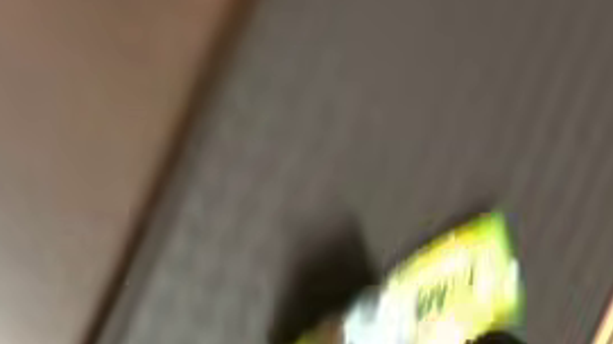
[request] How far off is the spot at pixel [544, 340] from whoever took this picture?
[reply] About 42.3 cm.
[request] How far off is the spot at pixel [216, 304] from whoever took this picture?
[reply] About 32.7 cm.
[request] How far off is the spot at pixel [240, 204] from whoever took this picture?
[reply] About 32.3 cm.
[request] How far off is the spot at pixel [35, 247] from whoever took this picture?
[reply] About 29.1 cm.
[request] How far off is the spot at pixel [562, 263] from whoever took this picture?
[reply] About 41.6 cm.
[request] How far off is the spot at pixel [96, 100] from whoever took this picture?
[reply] About 28.9 cm.
